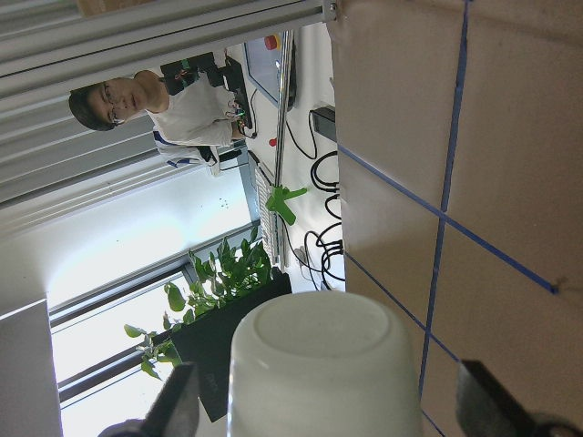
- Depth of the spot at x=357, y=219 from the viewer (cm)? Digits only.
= 75.4
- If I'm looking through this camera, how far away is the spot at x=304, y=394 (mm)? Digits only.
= 112
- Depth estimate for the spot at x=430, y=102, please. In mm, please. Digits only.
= 482
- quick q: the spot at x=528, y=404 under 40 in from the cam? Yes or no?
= yes
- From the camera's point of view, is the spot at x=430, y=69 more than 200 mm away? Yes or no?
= yes
